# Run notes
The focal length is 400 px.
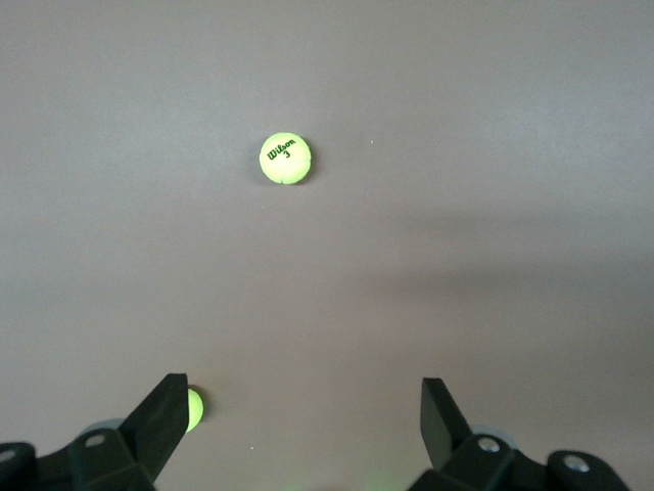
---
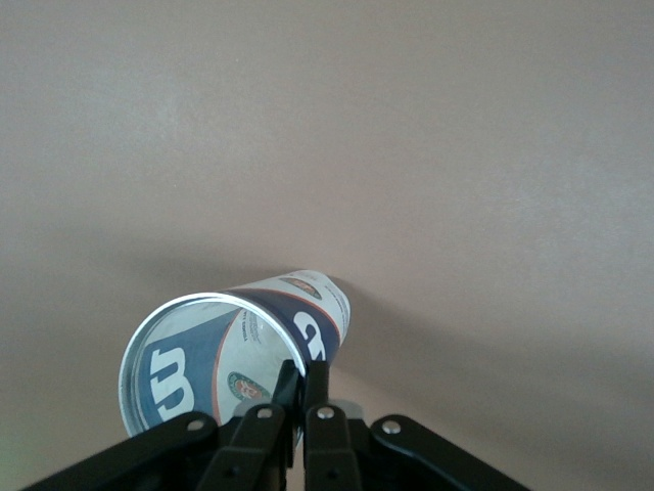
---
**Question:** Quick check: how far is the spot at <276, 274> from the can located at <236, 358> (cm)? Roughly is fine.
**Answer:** Approximately 14 cm

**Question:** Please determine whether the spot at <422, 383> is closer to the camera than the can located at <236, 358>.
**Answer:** Nope

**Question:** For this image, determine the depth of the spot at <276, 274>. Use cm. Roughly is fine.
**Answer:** Approximately 36 cm

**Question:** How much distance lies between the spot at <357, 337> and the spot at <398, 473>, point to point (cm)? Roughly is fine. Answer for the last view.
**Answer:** Approximately 25 cm

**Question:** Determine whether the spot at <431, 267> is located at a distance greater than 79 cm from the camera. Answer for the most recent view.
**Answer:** Nope

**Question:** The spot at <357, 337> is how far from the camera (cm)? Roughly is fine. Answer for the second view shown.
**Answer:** Approximately 35 cm

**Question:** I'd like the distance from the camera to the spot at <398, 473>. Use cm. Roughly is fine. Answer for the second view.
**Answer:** Approximately 11 cm

